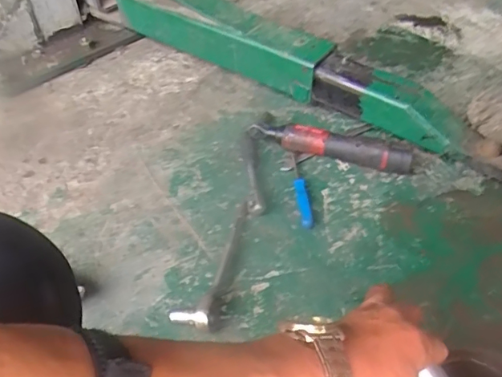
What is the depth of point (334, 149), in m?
0.914
